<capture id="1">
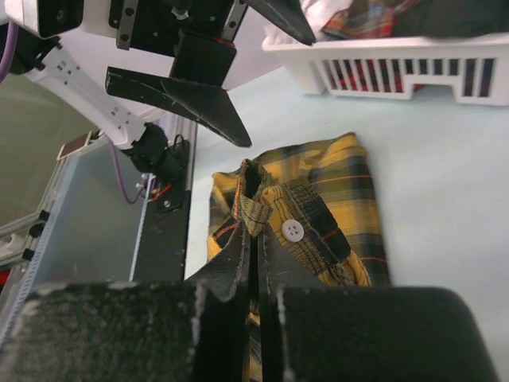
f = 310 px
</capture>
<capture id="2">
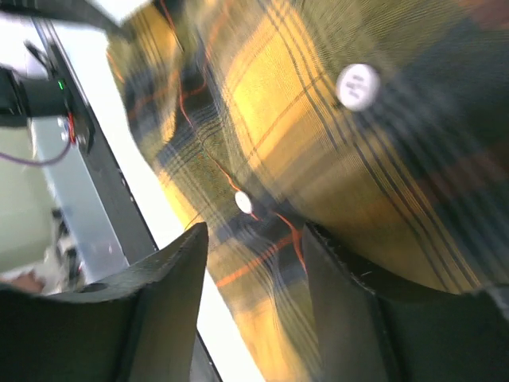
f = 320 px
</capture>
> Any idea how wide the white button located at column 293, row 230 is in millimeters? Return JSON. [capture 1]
{"estimate_mm": 12}
